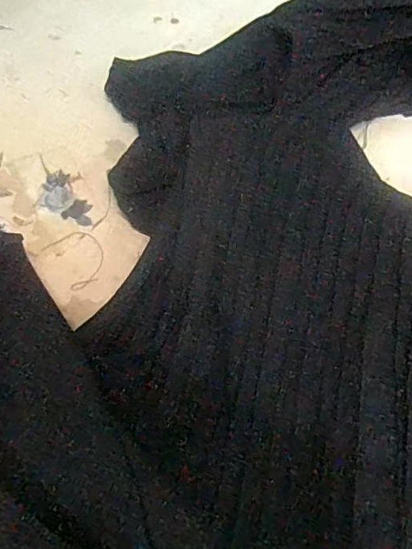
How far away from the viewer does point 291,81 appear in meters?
0.41

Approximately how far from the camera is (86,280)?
1.237ft

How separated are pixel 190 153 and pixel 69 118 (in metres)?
0.15

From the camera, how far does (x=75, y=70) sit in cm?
48.9

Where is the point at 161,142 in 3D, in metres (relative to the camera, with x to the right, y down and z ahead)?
(-0.035, -0.103, 0.392)

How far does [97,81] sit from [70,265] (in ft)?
0.67

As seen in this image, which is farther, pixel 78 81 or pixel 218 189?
pixel 78 81

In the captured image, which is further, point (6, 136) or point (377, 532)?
point (6, 136)

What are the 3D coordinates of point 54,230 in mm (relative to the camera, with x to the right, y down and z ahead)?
(-118, -35, 398)

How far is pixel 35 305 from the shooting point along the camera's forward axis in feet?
1.04

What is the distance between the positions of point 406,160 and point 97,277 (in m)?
0.27

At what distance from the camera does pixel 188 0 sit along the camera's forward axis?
54.4 cm

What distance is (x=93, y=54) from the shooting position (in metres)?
0.50

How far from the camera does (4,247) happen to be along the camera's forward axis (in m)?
0.33

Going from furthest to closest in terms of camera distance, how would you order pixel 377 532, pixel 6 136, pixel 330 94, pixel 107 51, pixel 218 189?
pixel 107 51, pixel 6 136, pixel 330 94, pixel 218 189, pixel 377 532

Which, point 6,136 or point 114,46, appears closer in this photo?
point 6,136

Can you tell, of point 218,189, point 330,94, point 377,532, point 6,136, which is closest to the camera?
point 377,532

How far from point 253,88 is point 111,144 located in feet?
0.43

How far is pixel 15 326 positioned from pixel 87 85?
26.9 centimetres

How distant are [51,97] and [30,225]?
149mm

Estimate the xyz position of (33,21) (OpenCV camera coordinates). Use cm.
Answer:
(-18.1, -26.6, 51.9)

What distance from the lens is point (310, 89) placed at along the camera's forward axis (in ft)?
1.33

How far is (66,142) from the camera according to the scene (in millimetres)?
442
